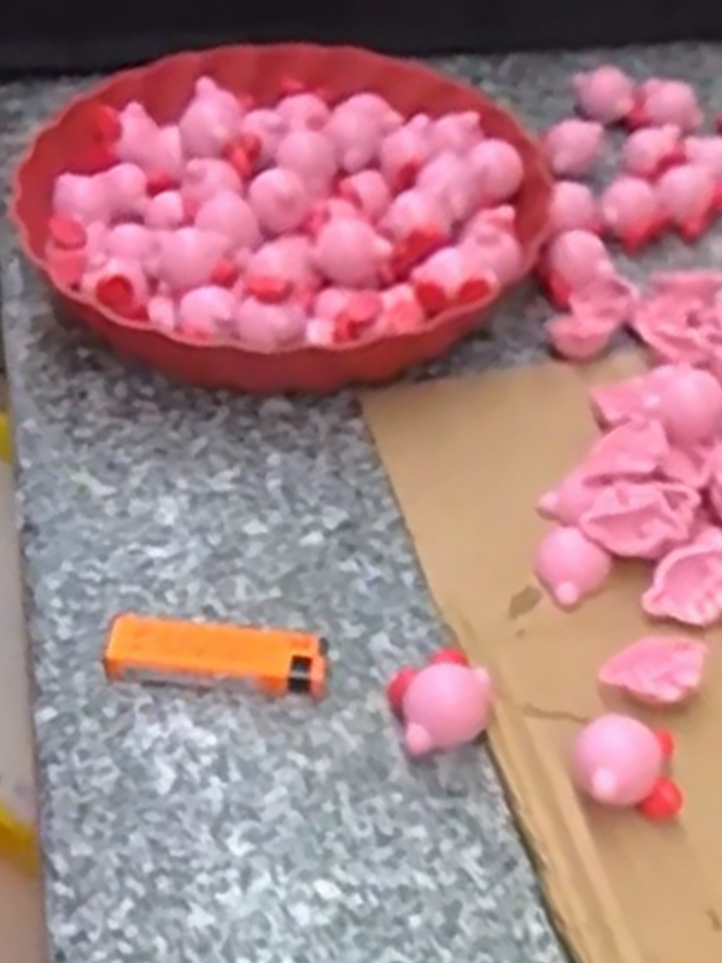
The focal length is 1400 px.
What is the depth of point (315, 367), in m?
0.64
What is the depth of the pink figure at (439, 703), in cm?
49.3
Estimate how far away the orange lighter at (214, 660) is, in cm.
51.4
